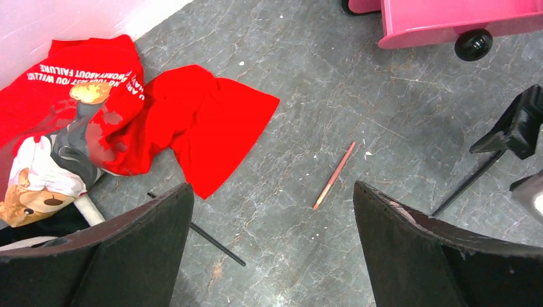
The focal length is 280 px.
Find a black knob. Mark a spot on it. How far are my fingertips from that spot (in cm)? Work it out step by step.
Where the fingertips would meet: pixel (272, 189), depth ~ 14.9 cm
Black knob: pixel (474, 41), depth ~ 26.1 cm
Ahead = object depth - fingertip depth = 26.1 - 14.9 = 11.2 cm
Right of the fingertips ~ 19.0 cm
Down from the fingertips ~ -12.6 cm
Total distance = sqrt(ahead**2 + right**2 + down**2) = sqrt(11.2**2 + 19.0**2 + (-12.6)**2) = 25.4 cm
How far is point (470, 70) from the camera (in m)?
0.378
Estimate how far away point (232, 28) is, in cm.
43.1
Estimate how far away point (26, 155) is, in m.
0.324
